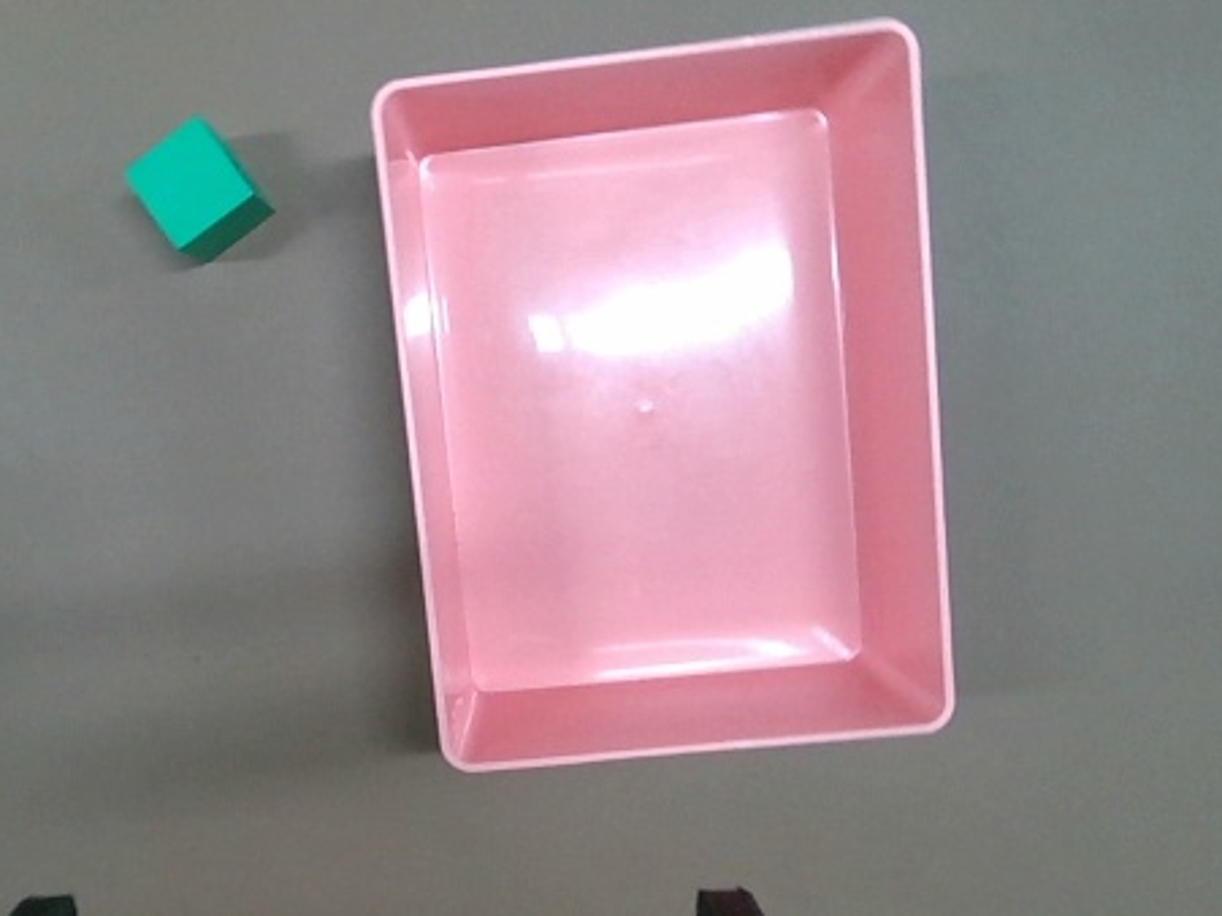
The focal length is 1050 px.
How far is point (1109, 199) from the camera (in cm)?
54.2
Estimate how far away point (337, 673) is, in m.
0.599
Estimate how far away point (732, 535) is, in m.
0.575
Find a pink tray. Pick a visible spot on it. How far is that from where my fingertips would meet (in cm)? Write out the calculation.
Where the fingertips would meet: at (390, 909), depth ≈ 16.4 cm
Pink tray: at (670, 714), depth ≈ 53.2 cm
Forward = object depth - fingertip depth = 53.2 - 16.4 = 36.8 cm
Right of the fingertips ≈ 11.8 cm
Down from the fingertips ≈ 3.5 cm
Straight-line distance = √(forward² + right² + down²) = √(36.8² + 11.8² + 3.5²) = 38.8 cm
